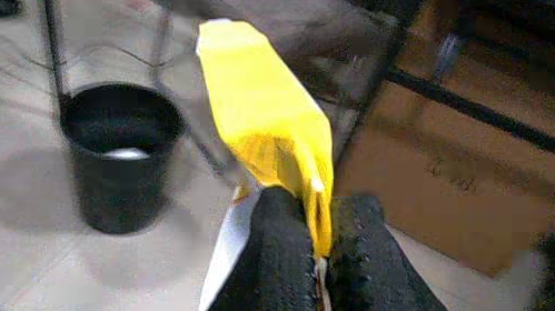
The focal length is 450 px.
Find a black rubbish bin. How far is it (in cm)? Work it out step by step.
Pixel: (114, 122)
Edges: (113, 83), (145, 226)
Apparent size = sqrt((145 - 113)**2 + (226 - 83)**2) = 147 px
True size ~ 31.2 cm
Depth = focal length * true size / apparent size = 450 * 31.2 / 147 = 95.5 cm
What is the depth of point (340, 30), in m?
1.04
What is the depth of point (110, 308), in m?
0.87
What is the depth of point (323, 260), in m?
0.08
